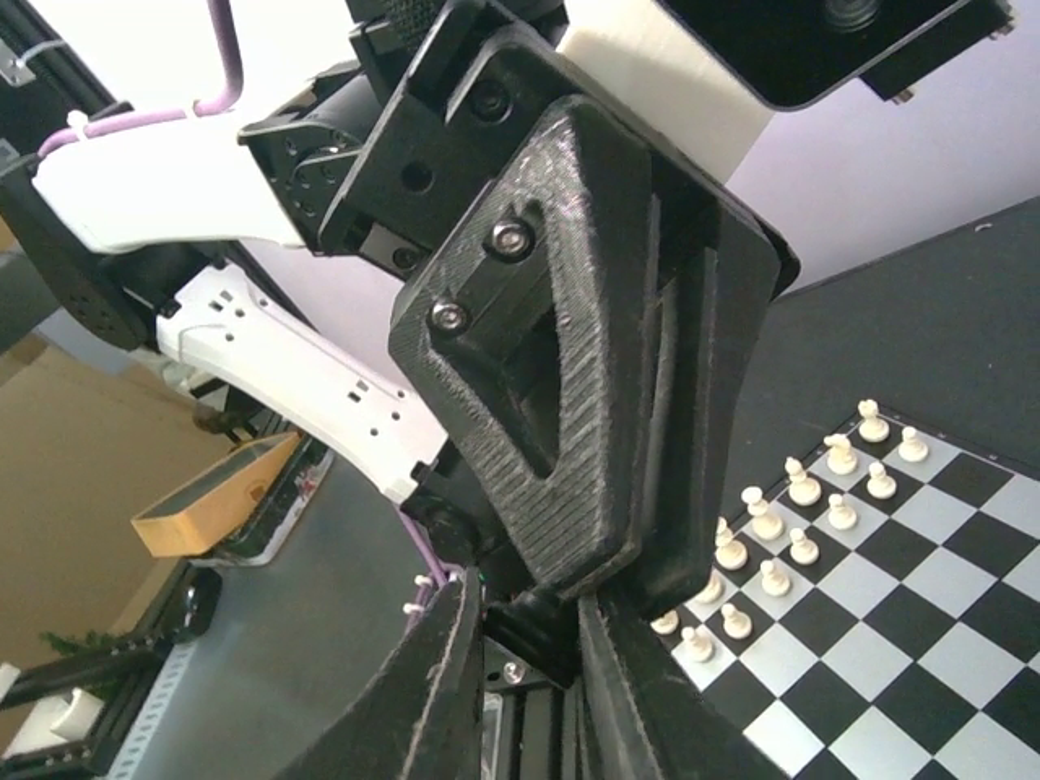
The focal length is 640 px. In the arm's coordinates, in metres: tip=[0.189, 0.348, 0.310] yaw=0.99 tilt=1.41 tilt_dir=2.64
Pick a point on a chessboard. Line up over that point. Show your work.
Chessboard: at (894, 665)
Where the gripper would land: (531, 613)
Offset right in the image ~ 0.062 m
Offset up in the image ~ 0.123 m, after correcting for the viewing angle (in raw pixels, the point is below the landing spot)
Image right, in the arm's axes = (cos(yaw), sin(yaw)) = (cos(0.99), sin(0.99)) = (0.549, 0.836)
Image up, in the arm's axes = (-sin(yaw), cos(yaw)) = (-0.836, 0.549)
Move = offset right * image right + offset up * image up = 0.062 * (0.549, 0.836) + 0.123 * (-0.836, 0.549) = (-0.069, 0.119) m
New position = tip + move = (0.189, 0.348) + (-0.069, 0.119) = (0.120, 0.467) m
Distance to move = sqrt((-0.069)**2 + 0.119**2) = 0.138 m
Lined up already (within 0.02 m)? 0.138 >= 0.02, so no
